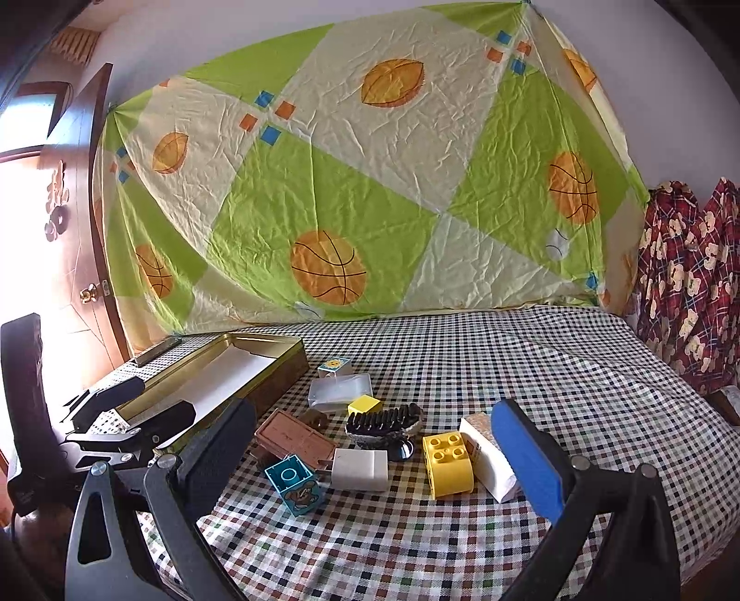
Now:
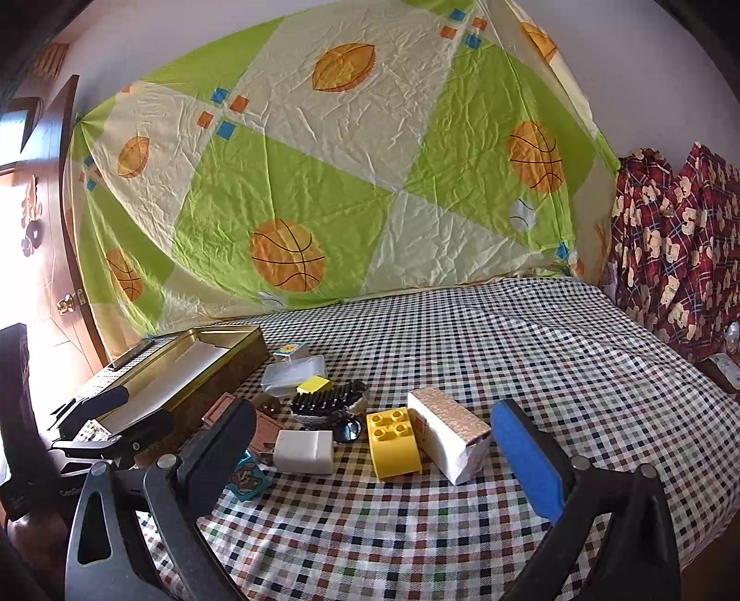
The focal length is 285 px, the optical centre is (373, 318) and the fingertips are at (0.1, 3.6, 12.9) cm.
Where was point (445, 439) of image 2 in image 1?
[496, 463]
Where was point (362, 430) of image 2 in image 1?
[414, 450]
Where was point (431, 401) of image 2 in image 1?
[483, 427]
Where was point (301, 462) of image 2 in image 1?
[359, 480]
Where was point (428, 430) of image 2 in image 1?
[479, 454]
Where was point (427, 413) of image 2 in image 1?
[479, 439]
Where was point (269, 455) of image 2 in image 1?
[323, 472]
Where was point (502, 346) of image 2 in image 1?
[536, 374]
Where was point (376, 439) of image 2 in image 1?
[436, 462]
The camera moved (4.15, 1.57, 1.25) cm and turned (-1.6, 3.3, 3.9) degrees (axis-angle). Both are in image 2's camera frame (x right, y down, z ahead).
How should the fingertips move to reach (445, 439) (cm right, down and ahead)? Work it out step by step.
In image 1: (496, 463)
Lens distortion: too large to triangulate
Depth ≈ 17.9 cm
Right of the camera ≈ 5.0 cm
Down from the camera ≈ 8.4 cm
Offset = (right, down, depth) - fingertips = (5.0, 8.4, 17.9) - (0.1, 3.6, 12.9) = (4.9, 4.8, 5.0) cm
Between the fingers? no
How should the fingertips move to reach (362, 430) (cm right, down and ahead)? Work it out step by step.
In image 1: (414, 450)
Lens distortion: too large to triangulate
Depth ≈ 23.3 cm
Right of the camera ≈ -0.9 cm
Down from the camera ≈ 9.7 cm
Offset = (right, down, depth) - fingertips = (-0.9, 9.7, 23.3) - (0.1, 3.6, 12.9) = (-1.0, 6.1, 10.4) cm
Between the fingers? no
